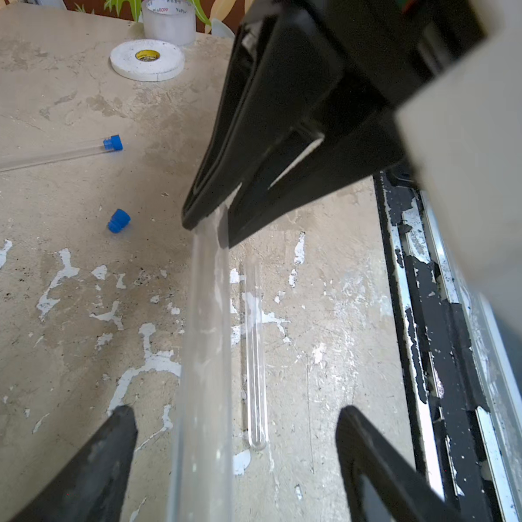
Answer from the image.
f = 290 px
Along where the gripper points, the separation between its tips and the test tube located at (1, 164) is 29 centimeters.
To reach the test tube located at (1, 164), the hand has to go left.
